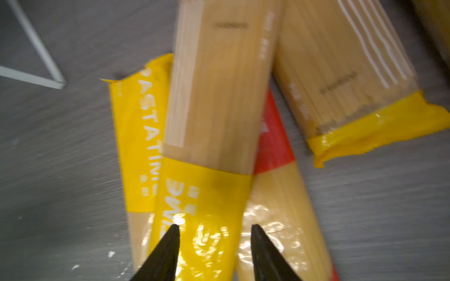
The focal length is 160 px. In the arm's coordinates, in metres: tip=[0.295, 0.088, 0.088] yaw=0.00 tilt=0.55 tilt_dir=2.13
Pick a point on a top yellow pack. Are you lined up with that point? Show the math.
Top yellow pack: at (344, 72)
Going straight down, the gripper lands at: (225, 210)
Error right in the picture ≈ 0.087 m
Error up in the picture ≈ 0.100 m
Picture right, in the arm's axes = (cos(yaw), sin(yaw)) = (cos(0.00), sin(0.00)) = (1.000, 0.000)
Picture up, in the arm's axes = (-sin(yaw), cos(yaw)) = (0.000, 1.000)
Move = error right × picture right + error up × picture up = 0.087 × (1.000, 0.000) + 0.100 × (0.000, 1.000) = (0.087, 0.100) m
Target = tip + move = (0.295, 0.088) + (0.087, 0.100) = (0.382, 0.188) m
Length of the move = √(0.087² + 0.100²) = 0.133 m
Lined up (within 0.02 m)? 0.133 ≥ 0.02, so no
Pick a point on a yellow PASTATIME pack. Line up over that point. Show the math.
Yellow PASTATIME pack: at (202, 196)
Going straight down, the gripper lands at: (225, 210)
Error right in the picture ≈ -0.019 m
Error up in the picture ≈ 0.010 m
Picture right, in the arm's axes = (cos(yaw), sin(yaw)) = (cos(0.00), sin(0.00)) = (1.000, 0.000)
Picture up, in the arm's axes = (-sin(yaw), cos(yaw)) = (0.000, 1.000)
Move = error right × picture right + error up × picture up = -0.019 × (1.000, 0.000) + 0.010 × (0.000, 1.000) = (-0.019, 0.010) m
Target = tip + move = (0.295, 0.088) + (-0.019, 0.010) = (0.276, 0.098) m
Length of the move = √((-0.019)² + 0.010²) = 0.021 m
Lined up before moving (within 0.02 m)? 0.021 ≥ 0.02, so no
